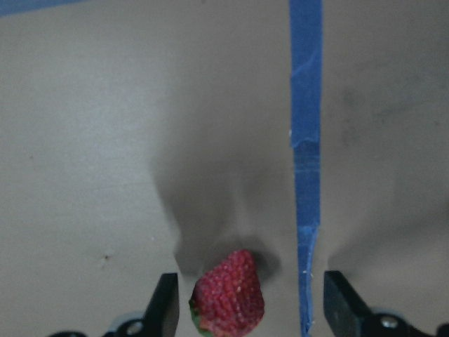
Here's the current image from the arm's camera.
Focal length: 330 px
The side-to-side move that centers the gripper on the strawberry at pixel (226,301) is 1.1cm left.
